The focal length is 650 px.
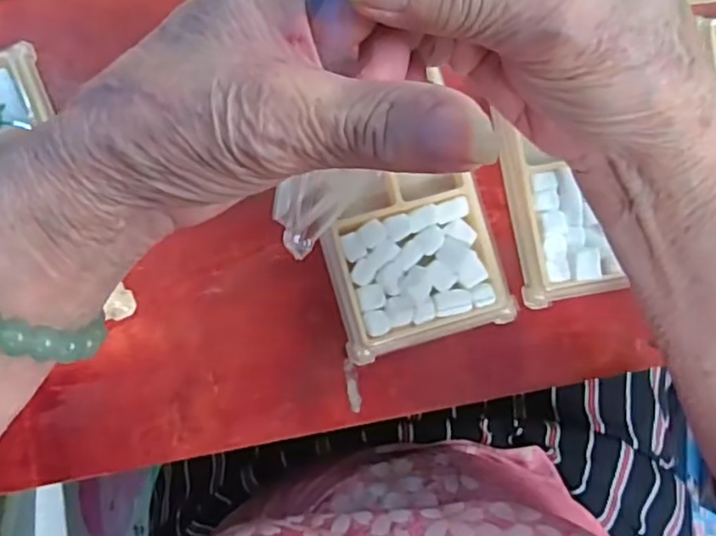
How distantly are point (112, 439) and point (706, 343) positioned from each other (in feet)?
0.822

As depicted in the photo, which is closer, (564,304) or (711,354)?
(711,354)

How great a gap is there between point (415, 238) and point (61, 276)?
162 millimetres

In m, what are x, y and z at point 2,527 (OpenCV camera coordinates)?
(-0.305, 0.222, 0.582)

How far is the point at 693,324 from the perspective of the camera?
222 mm

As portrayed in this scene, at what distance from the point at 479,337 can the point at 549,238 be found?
57 millimetres

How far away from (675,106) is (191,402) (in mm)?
235

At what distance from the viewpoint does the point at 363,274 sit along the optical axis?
30.2 cm

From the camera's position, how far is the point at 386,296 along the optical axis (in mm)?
302

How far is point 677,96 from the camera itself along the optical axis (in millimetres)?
171

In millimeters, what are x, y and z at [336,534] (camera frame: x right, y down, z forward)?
(-10, 130, 328)

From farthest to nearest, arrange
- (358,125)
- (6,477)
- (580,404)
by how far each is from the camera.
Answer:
(580,404), (6,477), (358,125)

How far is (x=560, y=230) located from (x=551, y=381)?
74 mm

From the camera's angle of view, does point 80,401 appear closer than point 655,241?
No

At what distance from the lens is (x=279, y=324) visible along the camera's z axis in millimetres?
312

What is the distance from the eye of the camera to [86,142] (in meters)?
0.161

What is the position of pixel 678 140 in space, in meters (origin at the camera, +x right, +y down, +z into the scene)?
(0.090, -0.036, 0.180)

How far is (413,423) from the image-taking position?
0.413m

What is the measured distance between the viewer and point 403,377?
1.018 ft

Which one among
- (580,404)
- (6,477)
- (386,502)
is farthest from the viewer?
(580,404)

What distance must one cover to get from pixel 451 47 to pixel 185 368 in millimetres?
191

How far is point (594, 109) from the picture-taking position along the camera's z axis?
0.559 feet

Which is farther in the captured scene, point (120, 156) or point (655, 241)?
point (655, 241)
